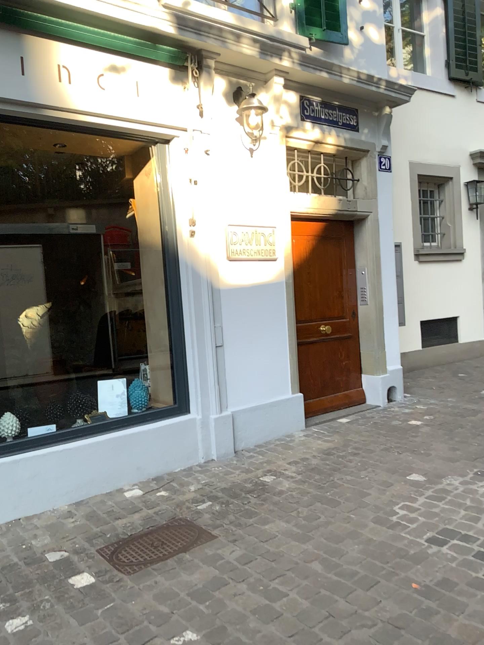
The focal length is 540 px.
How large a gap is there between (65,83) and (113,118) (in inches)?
13.5

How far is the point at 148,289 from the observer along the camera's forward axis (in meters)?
4.49

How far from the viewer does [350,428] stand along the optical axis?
490cm

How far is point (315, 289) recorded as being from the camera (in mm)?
4883

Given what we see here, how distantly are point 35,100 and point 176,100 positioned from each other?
3.28ft

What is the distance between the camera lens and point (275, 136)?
430 centimetres

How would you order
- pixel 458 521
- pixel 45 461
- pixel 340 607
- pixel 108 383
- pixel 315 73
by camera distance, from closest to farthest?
pixel 340 607 → pixel 458 521 → pixel 45 461 → pixel 108 383 → pixel 315 73

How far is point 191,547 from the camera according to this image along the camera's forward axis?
2.82 meters

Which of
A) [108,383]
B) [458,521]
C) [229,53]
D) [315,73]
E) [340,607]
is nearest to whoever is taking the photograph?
[340,607]

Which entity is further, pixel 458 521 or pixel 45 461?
pixel 45 461

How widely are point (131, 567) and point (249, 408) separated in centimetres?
169

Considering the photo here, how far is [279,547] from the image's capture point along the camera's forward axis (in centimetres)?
275

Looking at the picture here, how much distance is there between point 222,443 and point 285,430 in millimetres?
669

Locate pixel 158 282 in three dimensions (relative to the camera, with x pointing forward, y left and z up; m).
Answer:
(4.38, 0.67, 0.27)

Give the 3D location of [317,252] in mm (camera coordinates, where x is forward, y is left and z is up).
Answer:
(4844, -690, 571)

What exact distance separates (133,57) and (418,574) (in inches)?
133

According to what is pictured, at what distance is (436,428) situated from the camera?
4785 millimetres

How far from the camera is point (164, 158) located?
383 centimetres

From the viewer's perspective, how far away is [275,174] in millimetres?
4352

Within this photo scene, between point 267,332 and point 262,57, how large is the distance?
2064 millimetres

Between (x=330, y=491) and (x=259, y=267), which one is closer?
(x=330, y=491)

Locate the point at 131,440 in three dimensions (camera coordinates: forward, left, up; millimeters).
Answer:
(3553, 724, -828)
